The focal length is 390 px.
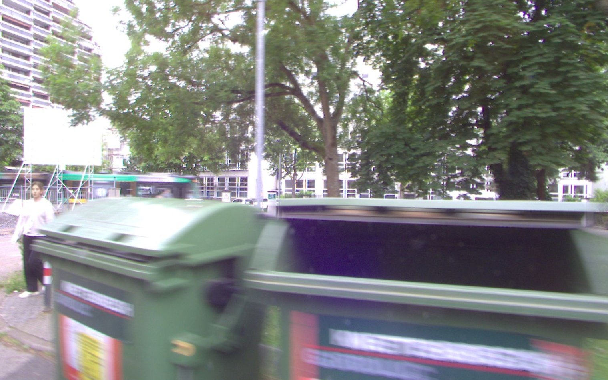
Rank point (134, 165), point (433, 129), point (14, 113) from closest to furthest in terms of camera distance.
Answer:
1. point (433, 129)
2. point (14, 113)
3. point (134, 165)

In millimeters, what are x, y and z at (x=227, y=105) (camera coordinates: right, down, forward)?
(-1915, -2021, 9696)

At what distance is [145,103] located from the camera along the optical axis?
8597 millimetres

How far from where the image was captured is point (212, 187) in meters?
62.8

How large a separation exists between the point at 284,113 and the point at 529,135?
26.1ft

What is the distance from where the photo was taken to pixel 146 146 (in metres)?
12.5

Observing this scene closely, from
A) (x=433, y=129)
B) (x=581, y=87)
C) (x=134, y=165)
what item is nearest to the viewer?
(x=581, y=87)

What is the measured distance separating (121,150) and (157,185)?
1223 inches

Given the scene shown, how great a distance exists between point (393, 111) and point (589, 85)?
754 cm

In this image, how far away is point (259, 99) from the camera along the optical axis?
242 inches

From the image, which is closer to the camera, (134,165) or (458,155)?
(458,155)

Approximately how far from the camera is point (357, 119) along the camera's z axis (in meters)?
19.1

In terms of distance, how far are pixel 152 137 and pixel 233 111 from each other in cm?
306

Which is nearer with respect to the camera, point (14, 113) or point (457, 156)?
point (457, 156)

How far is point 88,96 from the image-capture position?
26.4 ft

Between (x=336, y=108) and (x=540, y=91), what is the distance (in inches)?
240

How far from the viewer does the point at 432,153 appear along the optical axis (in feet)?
49.9

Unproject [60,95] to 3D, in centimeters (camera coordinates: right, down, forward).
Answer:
(-565, -210, 878)

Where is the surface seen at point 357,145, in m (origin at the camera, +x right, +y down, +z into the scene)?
(2.52, -2.07, 19.04)

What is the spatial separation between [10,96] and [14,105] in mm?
985

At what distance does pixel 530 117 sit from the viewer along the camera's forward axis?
12.9 m

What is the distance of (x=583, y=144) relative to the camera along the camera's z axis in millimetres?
16029

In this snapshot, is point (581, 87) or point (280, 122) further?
point (280, 122)
